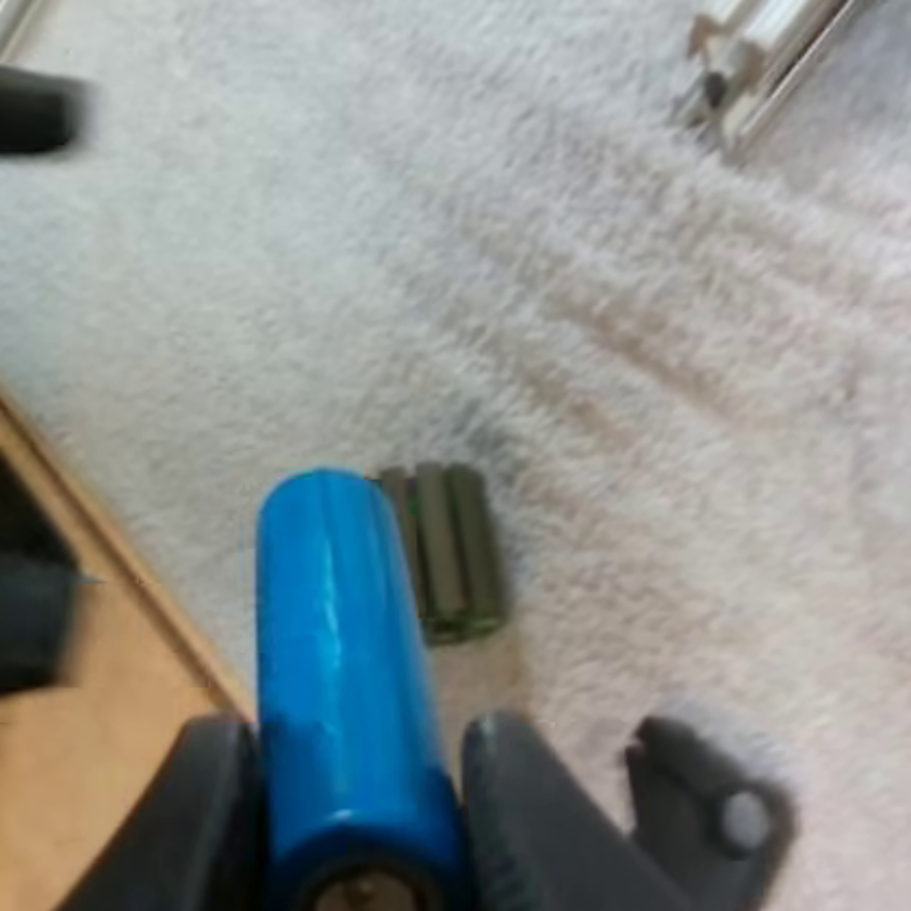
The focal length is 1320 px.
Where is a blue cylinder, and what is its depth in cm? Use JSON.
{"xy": [361, 799], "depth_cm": 9.9}
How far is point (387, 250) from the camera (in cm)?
41.6
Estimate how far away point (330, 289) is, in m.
0.427
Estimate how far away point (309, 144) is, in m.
0.450
